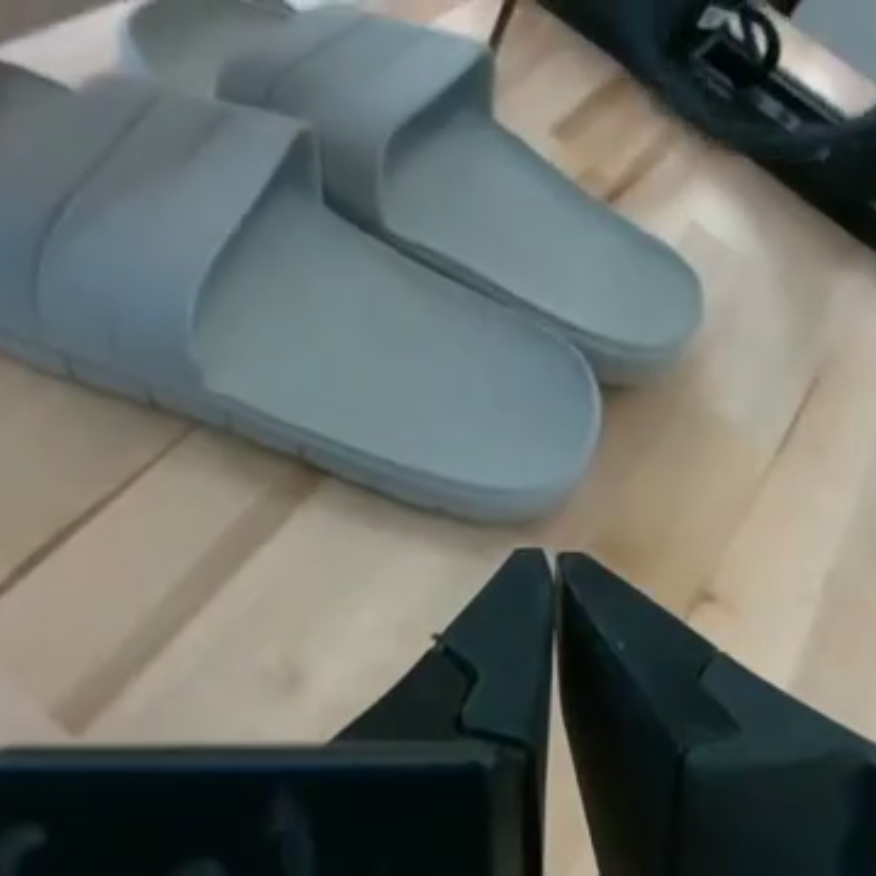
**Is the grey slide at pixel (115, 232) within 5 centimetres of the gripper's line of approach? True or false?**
false

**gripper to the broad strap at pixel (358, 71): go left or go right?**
left

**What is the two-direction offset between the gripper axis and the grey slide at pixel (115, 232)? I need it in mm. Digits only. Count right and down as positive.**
-125, -35

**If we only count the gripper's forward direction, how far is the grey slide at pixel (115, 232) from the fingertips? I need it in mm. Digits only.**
156

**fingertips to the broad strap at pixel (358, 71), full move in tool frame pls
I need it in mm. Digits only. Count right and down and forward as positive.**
-58, -88, 233

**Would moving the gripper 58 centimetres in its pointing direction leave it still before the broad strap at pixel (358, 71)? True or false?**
false

